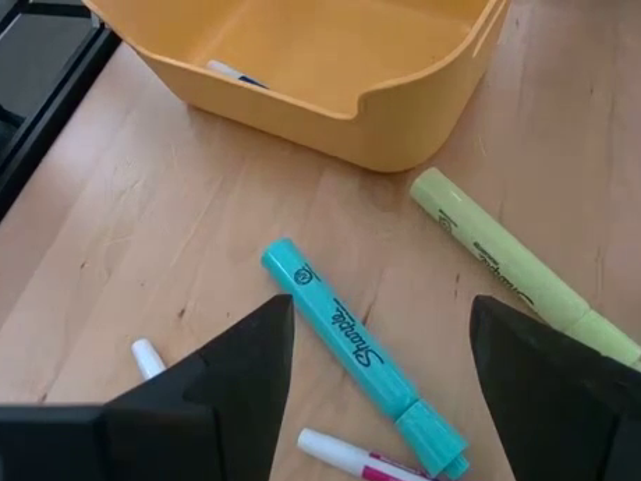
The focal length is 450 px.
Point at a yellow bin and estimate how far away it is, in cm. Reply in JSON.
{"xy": [311, 70], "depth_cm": 27.8}
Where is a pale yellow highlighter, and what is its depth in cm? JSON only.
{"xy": [526, 272], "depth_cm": 19.0}
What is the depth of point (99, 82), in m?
0.31
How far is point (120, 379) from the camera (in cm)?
21.8
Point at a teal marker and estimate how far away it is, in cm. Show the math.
Position in the image: (365, 354)
Opposite edges: (265, 250), (461, 474)
Size in the image = sqrt((461 - 265)^2 + (474 - 250)^2) = 298 px
True size ≈ 12.4 cm
Depth = focal length * true size / size in the image = 450 * 12.4 / 298 = 18.7 cm
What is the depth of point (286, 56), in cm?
28.7
